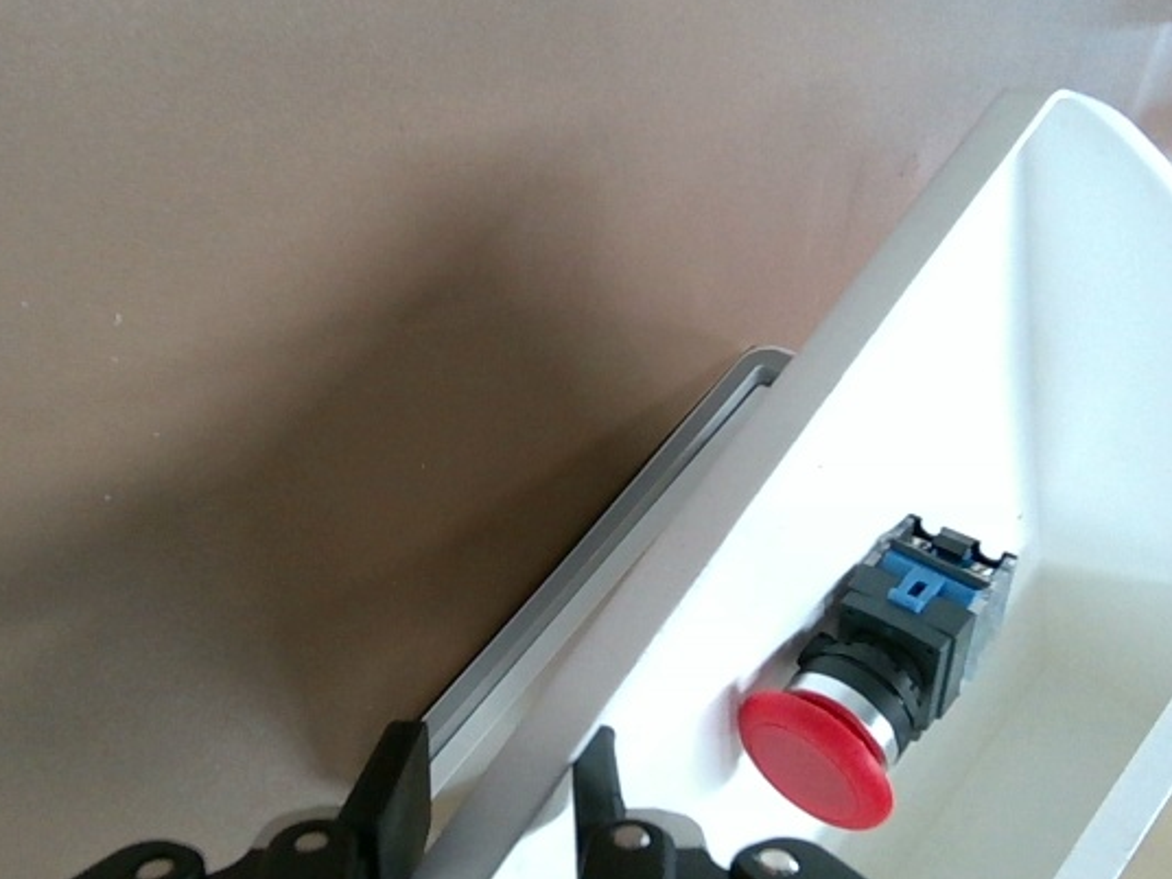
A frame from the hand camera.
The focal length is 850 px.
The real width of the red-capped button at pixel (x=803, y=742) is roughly 4.2 cm.
